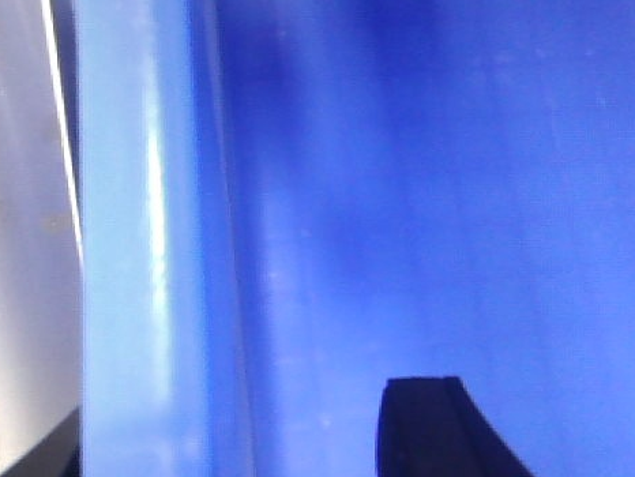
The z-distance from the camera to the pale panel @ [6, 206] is 23.0 centimetres.
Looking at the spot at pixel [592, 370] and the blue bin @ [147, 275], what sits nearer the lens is the blue bin @ [147, 275].
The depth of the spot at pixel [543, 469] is 24.5 centimetres.
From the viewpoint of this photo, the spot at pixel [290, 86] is 27.3 centimetres away.
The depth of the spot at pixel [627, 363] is 25.7 centimetres.
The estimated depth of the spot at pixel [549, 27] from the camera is 29.0 centimetres.
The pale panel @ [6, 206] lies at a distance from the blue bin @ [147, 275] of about 16.9 centimetres.
